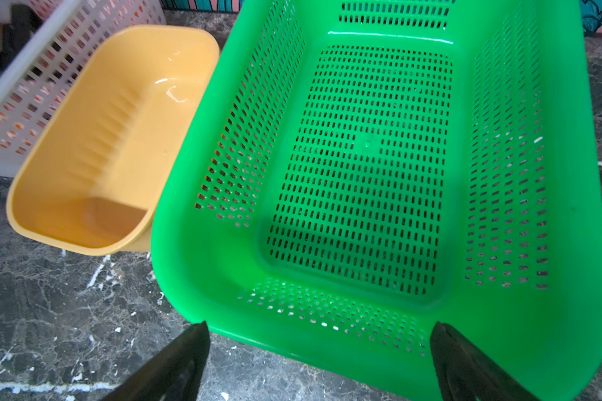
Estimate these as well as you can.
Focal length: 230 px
Of the green basket at pixel (380, 199) and the yellow tub at pixel (90, 180), the object located farther from the end-effector's fingertips is the yellow tub.
The green basket at pixel (380, 199), when compared with the white basket at pixel (65, 49) in the photo, sits on the right.
In image terms, the vertical direction the white basket at pixel (65, 49) must move to reach the green basket at pixel (380, 199) is down.
